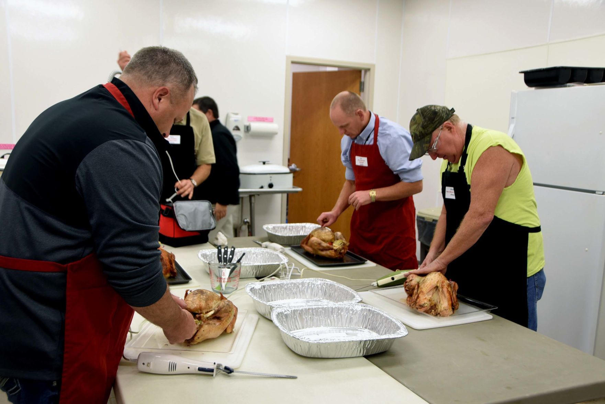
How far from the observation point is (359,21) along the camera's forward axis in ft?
17.9

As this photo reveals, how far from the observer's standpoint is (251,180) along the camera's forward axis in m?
4.74

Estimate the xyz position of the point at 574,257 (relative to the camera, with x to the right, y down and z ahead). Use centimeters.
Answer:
(183, 37, 310)

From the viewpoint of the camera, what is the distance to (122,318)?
4.27 ft

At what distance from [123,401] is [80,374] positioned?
141 millimetres

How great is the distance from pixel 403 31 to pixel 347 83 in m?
0.94

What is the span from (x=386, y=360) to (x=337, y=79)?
489 centimetres

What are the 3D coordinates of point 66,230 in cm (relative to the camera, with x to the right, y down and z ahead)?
(-57, 7, 112)

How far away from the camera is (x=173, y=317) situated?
4.19 feet

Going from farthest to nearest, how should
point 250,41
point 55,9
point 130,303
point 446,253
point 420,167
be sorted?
point 250,41 > point 55,9 > point 420,167 > point 446,253 > point 130,303

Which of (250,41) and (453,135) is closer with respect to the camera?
(453,135)

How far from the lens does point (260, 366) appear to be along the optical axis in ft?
4.36

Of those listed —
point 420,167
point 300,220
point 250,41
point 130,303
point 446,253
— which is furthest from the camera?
point 300,220

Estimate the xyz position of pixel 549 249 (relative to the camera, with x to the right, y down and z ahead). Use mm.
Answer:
(1741, 332, 3242)

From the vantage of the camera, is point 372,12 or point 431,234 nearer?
point 431,234

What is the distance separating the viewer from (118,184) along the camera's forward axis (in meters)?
1.07

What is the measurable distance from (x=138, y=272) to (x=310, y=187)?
5.11 metres

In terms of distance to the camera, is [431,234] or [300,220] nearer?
[431,234]

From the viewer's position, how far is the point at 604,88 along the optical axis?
286 cm

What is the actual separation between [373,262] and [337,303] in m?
1.21

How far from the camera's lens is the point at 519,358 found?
4.71 feet

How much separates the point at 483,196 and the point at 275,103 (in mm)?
3656

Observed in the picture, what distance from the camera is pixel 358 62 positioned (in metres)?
5.54
